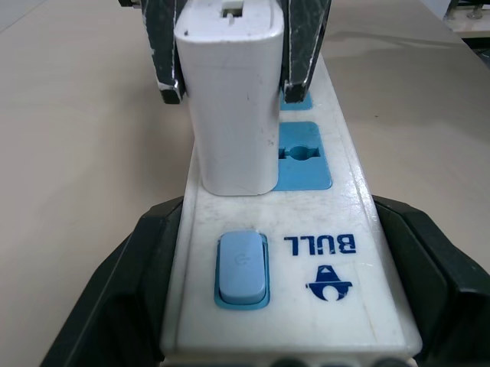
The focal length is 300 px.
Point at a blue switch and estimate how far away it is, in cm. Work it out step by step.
Pixel: (242, 282)
Edges: (240, 231), (243, 304)
Size in pixels = sqrt((243 - 240)^2 + (304 - 231)^2) = 73 px
Real size: about 1.8 cm
Depth = focal length * real size / size in pixels = 300 * 1.8 / 73 = 7.4 cm
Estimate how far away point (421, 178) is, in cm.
13.8
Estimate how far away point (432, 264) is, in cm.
6.3
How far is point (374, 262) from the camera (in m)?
0.074
